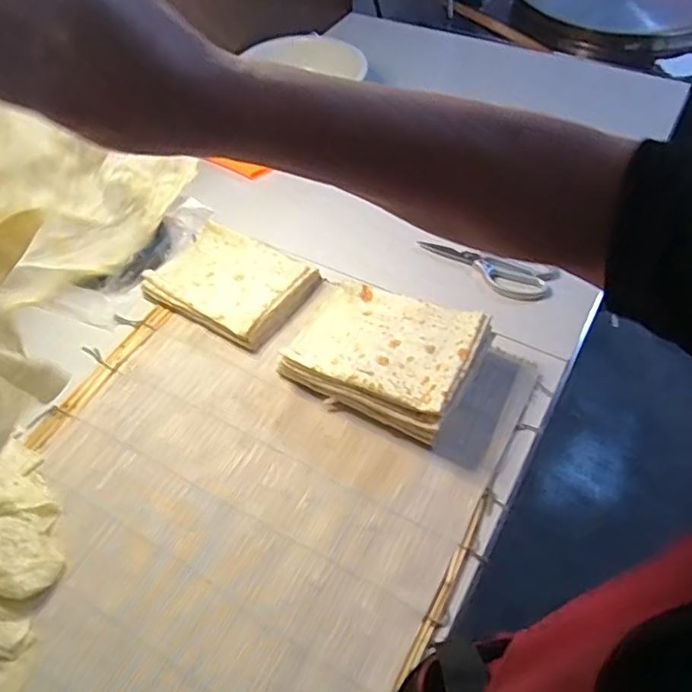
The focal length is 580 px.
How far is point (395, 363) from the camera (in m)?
0.705
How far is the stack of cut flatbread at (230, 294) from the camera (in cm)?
86.0
